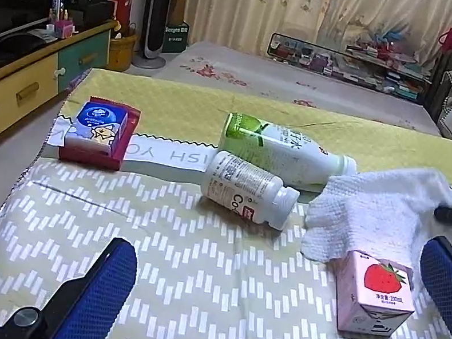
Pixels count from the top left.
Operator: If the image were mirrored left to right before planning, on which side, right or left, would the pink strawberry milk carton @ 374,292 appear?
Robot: Left
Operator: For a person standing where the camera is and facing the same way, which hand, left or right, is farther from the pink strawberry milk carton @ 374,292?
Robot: Left
